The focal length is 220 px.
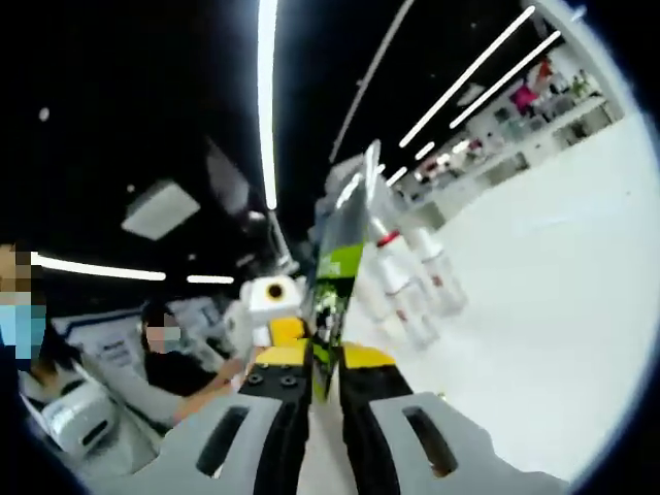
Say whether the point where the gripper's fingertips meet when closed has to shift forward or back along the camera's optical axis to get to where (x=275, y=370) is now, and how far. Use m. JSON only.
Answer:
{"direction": "back", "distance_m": 0.052}

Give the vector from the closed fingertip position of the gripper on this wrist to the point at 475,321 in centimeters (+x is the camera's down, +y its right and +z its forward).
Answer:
(2.2, 14.6, 5.7)

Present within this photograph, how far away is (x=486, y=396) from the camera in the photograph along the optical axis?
0.096 m

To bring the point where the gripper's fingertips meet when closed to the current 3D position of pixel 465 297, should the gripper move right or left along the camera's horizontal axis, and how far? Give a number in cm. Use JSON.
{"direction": "right", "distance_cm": 16.7}

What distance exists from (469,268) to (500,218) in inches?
8.25

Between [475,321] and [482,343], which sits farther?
[475,321]

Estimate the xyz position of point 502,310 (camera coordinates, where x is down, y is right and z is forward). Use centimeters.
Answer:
(6.4, 17.7, 16.3)

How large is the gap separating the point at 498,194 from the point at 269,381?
2.701 feet

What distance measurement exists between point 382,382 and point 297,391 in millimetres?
32

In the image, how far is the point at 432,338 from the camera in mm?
212

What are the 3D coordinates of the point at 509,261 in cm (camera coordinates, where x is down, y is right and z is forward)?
(1.8, 25.1, 22.4)

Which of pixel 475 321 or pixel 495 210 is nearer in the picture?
pixel 475 321

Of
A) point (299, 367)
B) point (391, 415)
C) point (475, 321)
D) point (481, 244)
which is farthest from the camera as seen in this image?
point (481, 244)

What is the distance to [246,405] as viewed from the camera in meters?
0.052

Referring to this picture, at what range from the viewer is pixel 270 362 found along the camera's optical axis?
8.2 centimetres

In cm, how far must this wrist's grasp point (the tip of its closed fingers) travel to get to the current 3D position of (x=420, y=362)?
12.0

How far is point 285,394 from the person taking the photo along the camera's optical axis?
62 mm

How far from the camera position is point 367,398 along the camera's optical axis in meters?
0.061

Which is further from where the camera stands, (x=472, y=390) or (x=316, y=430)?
(x=316, y=430)

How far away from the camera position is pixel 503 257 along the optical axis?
0.807 ft

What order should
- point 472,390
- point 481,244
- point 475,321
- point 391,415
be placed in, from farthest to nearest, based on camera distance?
point 481,244 > point 475,321 > point 472,390 > point 391,415

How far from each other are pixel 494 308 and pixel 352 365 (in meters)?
0.191

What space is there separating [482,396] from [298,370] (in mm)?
135

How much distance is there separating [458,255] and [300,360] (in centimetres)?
41.6

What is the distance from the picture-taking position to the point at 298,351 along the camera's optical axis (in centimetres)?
9.3

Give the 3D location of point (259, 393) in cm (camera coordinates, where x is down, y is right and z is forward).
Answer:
(5.0, -2.3, 6.0)

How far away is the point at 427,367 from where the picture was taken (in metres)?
0.174
